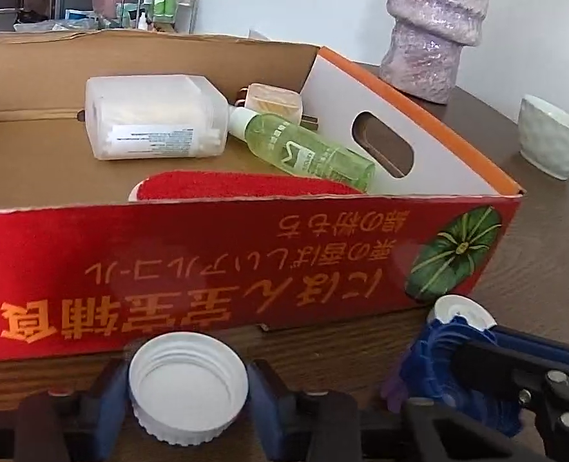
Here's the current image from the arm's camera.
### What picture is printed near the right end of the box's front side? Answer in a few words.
A striped green pumpkin or squash

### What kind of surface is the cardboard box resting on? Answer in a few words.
A dark brown wooden tabletop

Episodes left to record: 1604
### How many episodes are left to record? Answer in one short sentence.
There are 1604 episodes left to record.

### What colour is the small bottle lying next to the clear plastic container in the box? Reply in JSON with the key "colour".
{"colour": "green"}

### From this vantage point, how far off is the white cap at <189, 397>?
Maybe 140 millimeters.

